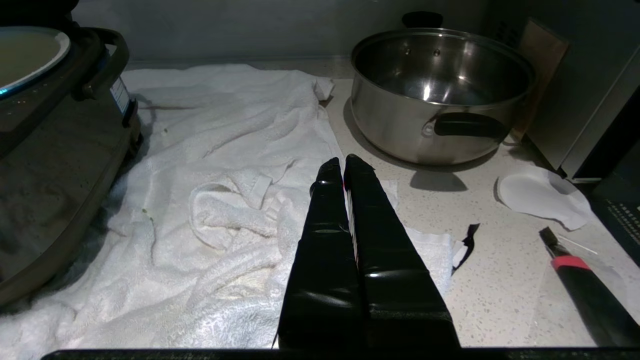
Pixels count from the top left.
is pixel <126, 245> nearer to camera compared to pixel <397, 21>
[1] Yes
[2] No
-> 1
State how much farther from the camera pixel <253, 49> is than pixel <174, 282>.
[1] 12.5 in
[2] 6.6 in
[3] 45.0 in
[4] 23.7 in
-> 1
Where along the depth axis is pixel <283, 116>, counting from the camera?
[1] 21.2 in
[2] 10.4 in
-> 1
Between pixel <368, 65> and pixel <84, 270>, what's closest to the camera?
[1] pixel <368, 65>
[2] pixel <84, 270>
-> 2
